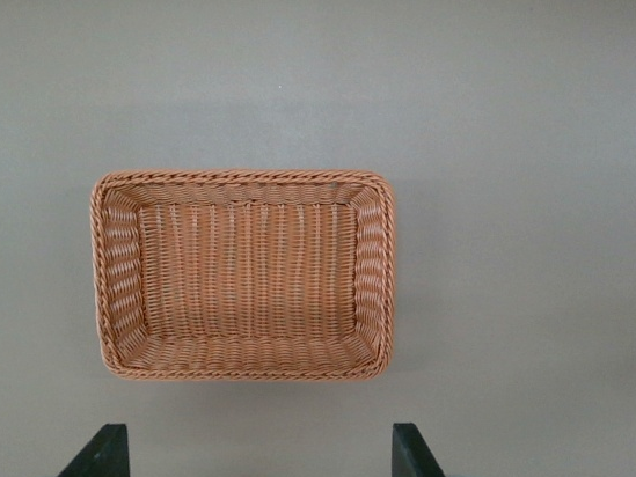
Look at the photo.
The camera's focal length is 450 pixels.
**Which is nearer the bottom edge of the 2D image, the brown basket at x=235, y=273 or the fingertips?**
the fingertips

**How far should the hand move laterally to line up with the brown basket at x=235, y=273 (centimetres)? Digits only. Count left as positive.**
6.0

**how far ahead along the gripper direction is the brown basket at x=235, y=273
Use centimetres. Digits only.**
41.3

